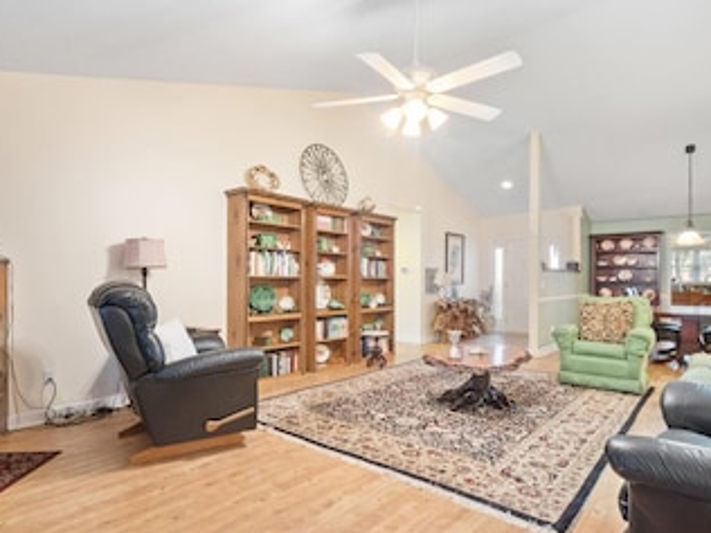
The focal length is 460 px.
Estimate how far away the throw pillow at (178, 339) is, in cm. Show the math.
Edges: (169, 319), (183, 360)
Real span ≈ 27.4 cm
Span in the image = sqrt((183 - 169)^2 + (360 - 319)^2) = 43 px
Distance = focal length * real span / span in the image = 460 * 27.4 / 43 = 293.1 cm
